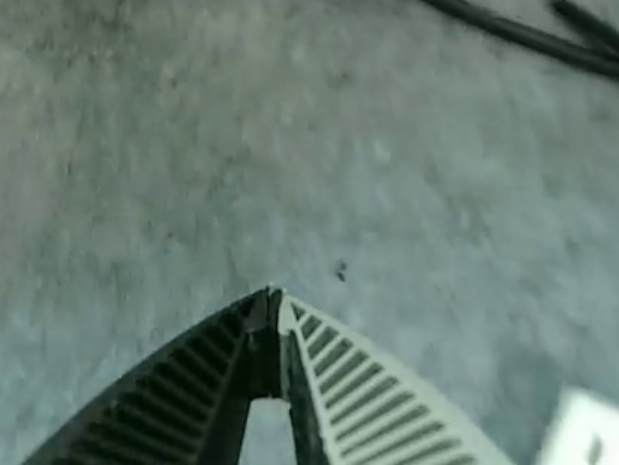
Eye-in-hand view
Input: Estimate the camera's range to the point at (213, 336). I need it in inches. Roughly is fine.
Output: I'd estimate 5in.
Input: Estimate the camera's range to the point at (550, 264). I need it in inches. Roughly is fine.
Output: I'd estimate 7in.
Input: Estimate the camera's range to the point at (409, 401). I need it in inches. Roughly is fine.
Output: I'd estimate 4in.
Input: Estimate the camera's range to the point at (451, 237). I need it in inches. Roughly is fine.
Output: I'd estimate 7in.
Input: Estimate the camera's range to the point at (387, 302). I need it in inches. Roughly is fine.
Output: I'd estimate 7in.
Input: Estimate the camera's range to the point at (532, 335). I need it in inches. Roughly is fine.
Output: I'd estimate 7in.
